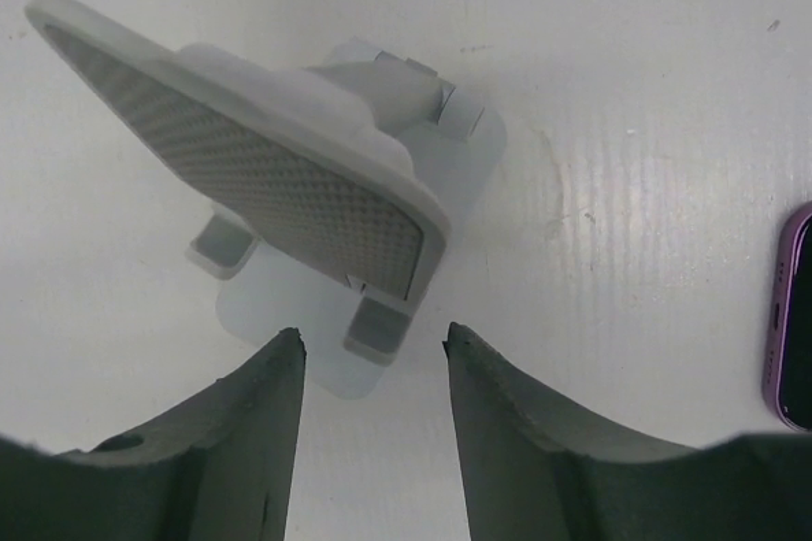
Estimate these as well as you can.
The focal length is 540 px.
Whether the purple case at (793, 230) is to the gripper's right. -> Yes
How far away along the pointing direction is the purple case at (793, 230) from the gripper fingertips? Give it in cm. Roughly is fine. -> 3 centimetres.
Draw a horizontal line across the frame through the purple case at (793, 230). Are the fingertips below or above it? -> The fingertips appear below the purple case at (793, 230) in the frame.
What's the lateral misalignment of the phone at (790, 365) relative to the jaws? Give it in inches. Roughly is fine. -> It's 5 inches to the right.
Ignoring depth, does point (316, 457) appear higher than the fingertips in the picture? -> No.
